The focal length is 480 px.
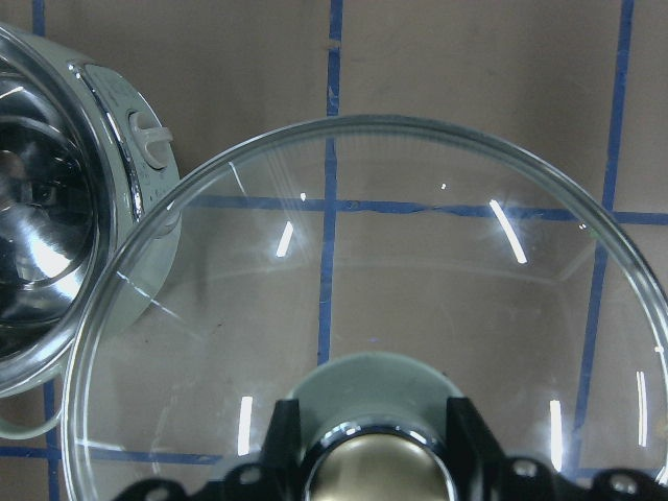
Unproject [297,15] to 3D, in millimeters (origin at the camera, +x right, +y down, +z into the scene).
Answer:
(-34, -188, 389)

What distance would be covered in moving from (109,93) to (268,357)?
0.232 m

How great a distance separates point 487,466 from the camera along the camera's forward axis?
116mm

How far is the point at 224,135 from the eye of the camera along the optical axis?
402 millimetres

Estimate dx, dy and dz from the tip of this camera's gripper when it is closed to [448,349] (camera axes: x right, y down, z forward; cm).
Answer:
(8.5, 3.0, 26.8)

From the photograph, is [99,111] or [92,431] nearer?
[92,431]

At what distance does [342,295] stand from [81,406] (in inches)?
10.12

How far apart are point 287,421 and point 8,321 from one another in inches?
12.54

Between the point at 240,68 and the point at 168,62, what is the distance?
0.194 feet

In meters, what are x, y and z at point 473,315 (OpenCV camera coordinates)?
(0.117, 0.060, 0.425)

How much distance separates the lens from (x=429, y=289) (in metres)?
0.424

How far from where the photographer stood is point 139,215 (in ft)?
0.987

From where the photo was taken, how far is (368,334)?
42.8 centimetres

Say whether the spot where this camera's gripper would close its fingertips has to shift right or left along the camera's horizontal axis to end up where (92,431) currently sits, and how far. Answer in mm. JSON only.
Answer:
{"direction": "left", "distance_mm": 112}

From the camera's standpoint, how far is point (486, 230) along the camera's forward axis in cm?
41.5

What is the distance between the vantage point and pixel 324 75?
0.396 m

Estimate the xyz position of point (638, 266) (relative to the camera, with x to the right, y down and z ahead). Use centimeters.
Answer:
(11.7, 0.8, 18.9)

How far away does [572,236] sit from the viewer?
407mm

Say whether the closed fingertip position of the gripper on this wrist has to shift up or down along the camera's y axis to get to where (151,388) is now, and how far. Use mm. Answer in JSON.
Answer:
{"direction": "down", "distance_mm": 56}

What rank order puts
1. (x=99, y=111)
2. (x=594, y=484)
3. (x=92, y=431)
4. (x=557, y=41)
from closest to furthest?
(x=594, y=484) → (x=92, y=431) → (x=99, y=111) → (x=557, y=41)

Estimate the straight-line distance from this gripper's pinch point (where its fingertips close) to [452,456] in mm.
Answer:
28

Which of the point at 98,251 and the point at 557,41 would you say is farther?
the point at 557,41

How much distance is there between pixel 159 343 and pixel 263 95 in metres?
0.219

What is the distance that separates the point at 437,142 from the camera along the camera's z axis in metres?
0.205

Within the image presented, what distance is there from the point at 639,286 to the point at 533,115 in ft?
0.809

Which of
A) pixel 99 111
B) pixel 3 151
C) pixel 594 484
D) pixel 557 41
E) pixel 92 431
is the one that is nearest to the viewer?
pixel 594 484

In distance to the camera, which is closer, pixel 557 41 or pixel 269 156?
pixel 269 156
